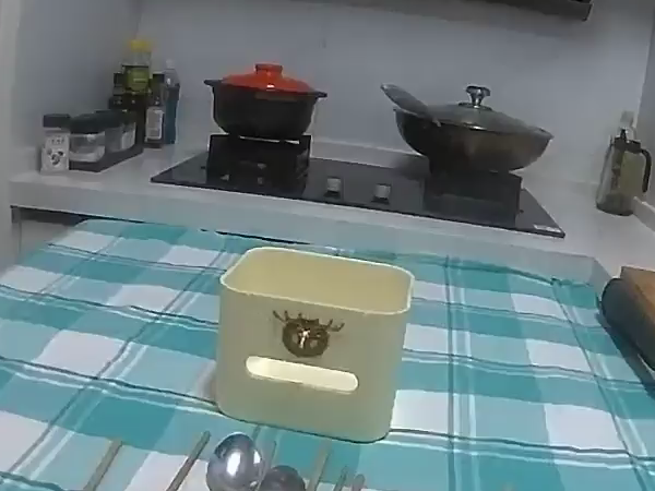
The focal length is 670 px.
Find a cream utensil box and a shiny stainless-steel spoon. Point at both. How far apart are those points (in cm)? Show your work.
Cream utensil box: at (313, 326), depth ≈ 53.7 cm
Shiny stainless-steel spoon: at (235, 469), depth ≈ 48.1 cm
Gap across the image ≈ 11.8 cm
Depth gap = 53.7 - 48.1 = 5.6 cm
Straight-line distance = √(gap across the image² + depth gap²) = √(11.8² + 5.6²) = 13.1 cm
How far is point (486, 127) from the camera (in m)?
1.19
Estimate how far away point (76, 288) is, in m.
0.79
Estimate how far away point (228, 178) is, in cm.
119.4
